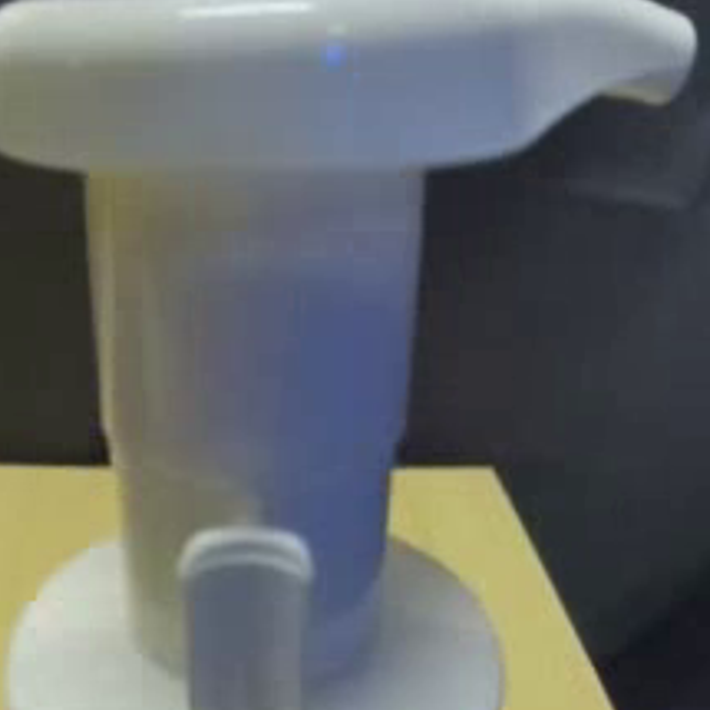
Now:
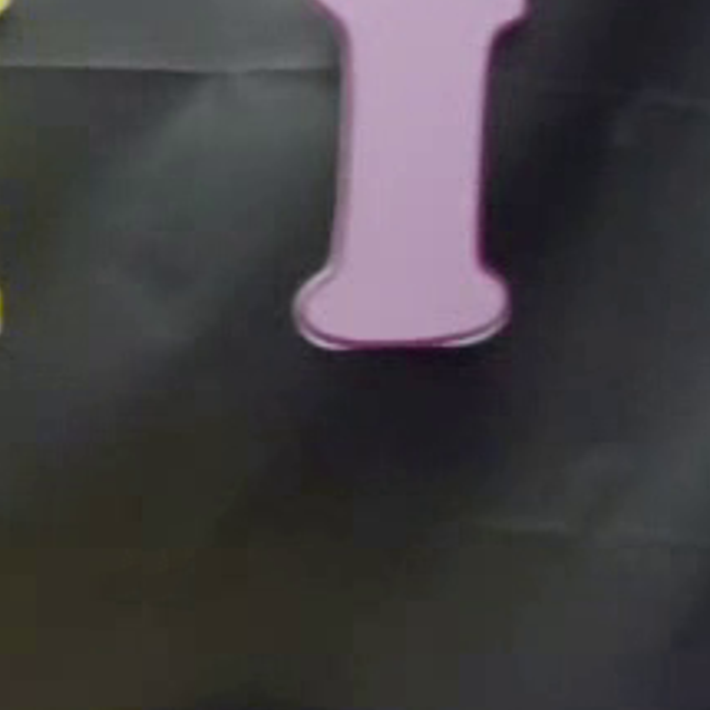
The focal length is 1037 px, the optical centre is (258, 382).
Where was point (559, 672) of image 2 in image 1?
[665, 390]
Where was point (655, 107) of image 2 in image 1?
out of view
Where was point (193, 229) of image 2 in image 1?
out of view
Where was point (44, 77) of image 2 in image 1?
out of view
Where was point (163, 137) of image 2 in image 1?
out of view
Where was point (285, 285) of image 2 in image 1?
out of view
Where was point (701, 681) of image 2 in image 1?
out of view
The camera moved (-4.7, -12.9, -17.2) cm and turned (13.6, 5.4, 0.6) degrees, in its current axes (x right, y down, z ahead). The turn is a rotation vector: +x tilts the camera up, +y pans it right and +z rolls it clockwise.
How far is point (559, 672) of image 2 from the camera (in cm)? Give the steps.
Same point in image 1: (665, 390)
Lens distortion: too large to triangulate
Estimated depth ≈ 92.7 cm
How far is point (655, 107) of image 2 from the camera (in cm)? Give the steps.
Same point in image 1: out of view, so can't triangulate
Estimated depth ≈ 84.4 cm
